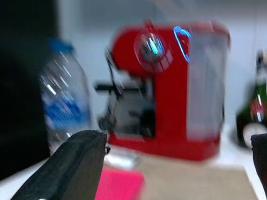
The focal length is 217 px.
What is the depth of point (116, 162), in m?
0.43
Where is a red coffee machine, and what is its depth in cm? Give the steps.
Pixel: (169, 87)
Edge pixels: (155, 154), (165, 24)
Size in the image = sqrt((165 - 155)^2 + (154 - 24)^2) = 130 px
Actual size: about 25.7 cm
Distance from the camera = focal length * actual size / size in the image = 217 * 25.7 / 130 = 42.9 cm
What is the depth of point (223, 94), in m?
0.45
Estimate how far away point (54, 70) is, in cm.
27.4
